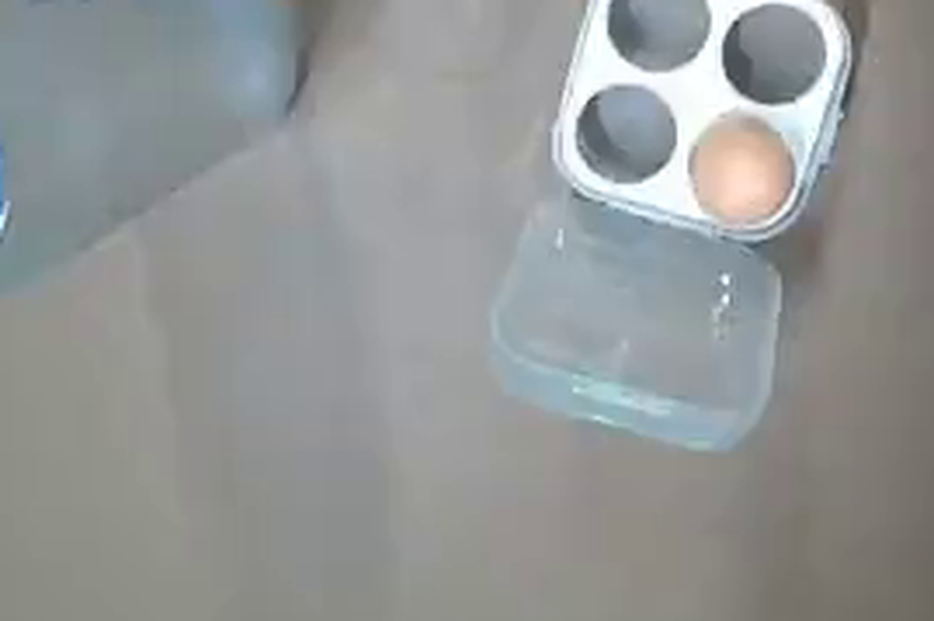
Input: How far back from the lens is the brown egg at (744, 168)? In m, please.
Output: That's 0.514 meters.
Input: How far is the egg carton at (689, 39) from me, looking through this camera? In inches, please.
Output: I'd estimate 21.1 inches.
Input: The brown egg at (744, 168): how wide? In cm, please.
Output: I'd put it at 4.2 centimeters.
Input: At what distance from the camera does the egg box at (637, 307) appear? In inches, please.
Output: About 20.3 inches.
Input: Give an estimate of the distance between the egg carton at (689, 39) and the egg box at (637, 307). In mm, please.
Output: About 109 millimeters.
